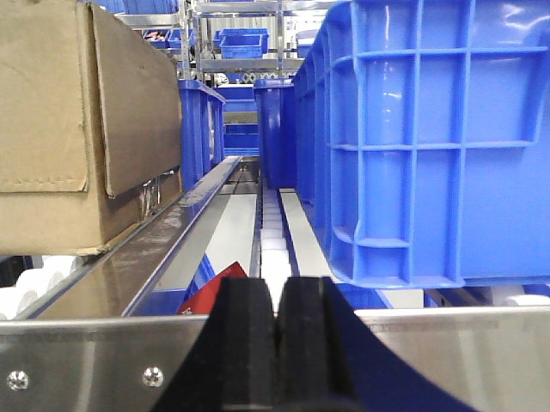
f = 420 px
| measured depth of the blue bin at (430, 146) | 0.239 m. |
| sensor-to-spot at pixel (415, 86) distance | 0.233 m. |
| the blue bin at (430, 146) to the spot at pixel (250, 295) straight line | 0.174 m. |
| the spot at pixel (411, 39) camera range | 0.230 m. |
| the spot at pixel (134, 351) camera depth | 0.189 m. |
